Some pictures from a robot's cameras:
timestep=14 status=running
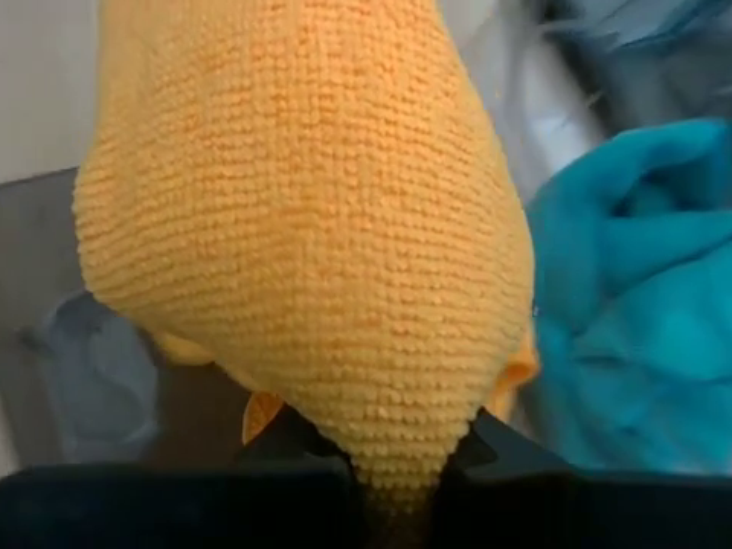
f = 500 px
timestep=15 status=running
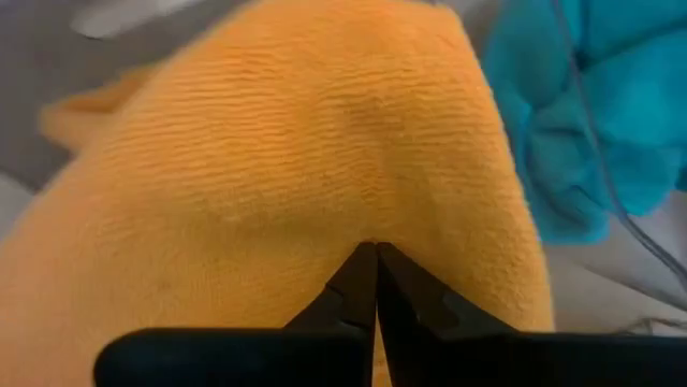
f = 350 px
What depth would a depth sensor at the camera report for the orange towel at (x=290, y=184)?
10 cm, roughly.
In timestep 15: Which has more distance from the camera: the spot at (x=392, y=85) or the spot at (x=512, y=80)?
The farther one is the spot at (x=512, y=80).
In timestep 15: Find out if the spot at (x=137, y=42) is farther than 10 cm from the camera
Yep.
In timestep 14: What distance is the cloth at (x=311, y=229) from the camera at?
Looks like 7 cm.
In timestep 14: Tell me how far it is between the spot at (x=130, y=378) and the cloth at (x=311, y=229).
Around 16 cm, point to point.
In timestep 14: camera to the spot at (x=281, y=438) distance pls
Somewhere near 6 cm.
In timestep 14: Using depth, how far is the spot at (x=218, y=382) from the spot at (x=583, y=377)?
Just about 16 cm.
